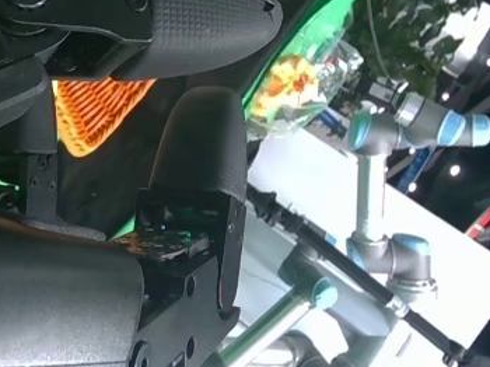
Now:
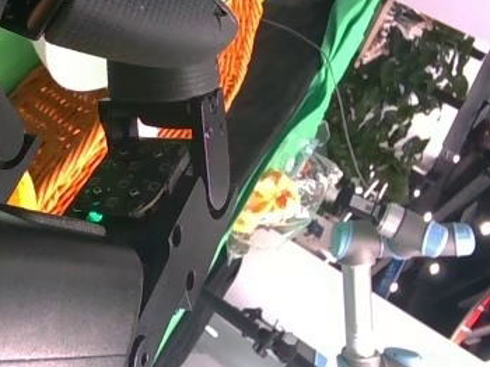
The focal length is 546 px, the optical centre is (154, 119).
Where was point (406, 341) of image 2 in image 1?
[415, 228]
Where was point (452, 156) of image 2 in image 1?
[487, 59]
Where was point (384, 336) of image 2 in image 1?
[394, 223]
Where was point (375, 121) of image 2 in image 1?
[408, 19]
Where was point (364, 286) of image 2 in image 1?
[378, 175]
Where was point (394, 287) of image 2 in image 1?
[412, 187]
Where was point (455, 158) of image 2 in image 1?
[489, 62]
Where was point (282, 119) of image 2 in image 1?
[305, 2]
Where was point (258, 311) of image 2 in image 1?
[272, 195]
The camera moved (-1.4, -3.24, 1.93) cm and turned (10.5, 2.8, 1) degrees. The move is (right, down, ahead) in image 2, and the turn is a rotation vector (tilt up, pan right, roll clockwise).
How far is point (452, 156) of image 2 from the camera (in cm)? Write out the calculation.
Same point in image 1: (487, 59)
Lens distortion: small
Without the rotation = (487, 59) rotated by (-10.5, -2.8, -1) degrees = (450, 154)
Shift in x = 450 − 452 = -2 px, too small to triangulate
Depth by eye ≈ 509.2 cm
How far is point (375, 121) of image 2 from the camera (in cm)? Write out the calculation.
Same point in image 1: (408, 19)
Lens distortion: small
Without the rotation = (408, 19) rotated by (-10.5, -2.8, -1) degrees = (371, 117)
Shift in x = 371 − 375 = -4 px, too small to triangulate
Depth by eye ≈ 404.2 cm
